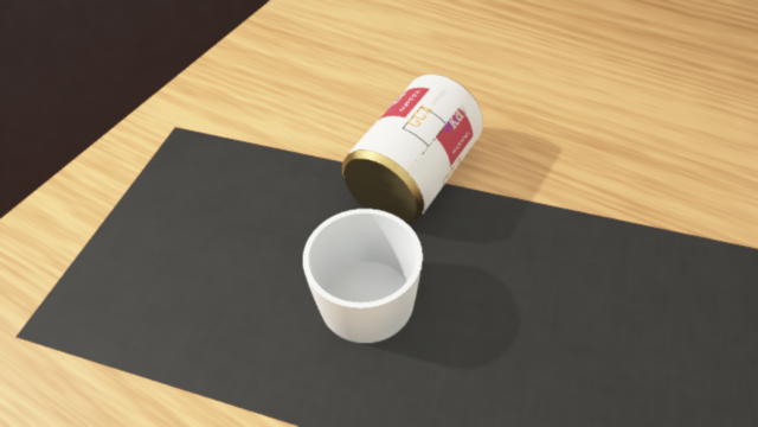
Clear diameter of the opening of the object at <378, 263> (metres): 0.072 metres
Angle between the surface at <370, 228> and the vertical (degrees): 4 deg
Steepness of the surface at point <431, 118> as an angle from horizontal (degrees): 19 deg
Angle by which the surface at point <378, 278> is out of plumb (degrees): 90 deg
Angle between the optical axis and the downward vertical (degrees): 39 deg
